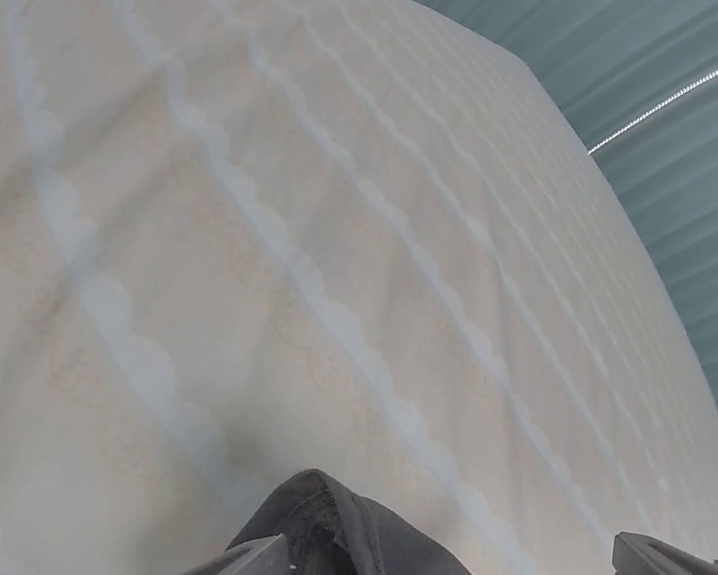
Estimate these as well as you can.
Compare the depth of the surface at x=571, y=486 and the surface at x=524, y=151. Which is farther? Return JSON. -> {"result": "surface at x=524, y=151"}
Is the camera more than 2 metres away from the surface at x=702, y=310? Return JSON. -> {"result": false}
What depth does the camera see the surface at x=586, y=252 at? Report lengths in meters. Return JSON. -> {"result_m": 0.419}
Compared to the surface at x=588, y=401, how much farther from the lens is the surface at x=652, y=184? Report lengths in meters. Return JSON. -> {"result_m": 0.726}
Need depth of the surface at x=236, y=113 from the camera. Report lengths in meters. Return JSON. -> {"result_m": 0.199}
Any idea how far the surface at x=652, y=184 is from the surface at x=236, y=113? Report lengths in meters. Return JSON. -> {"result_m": 1.349}
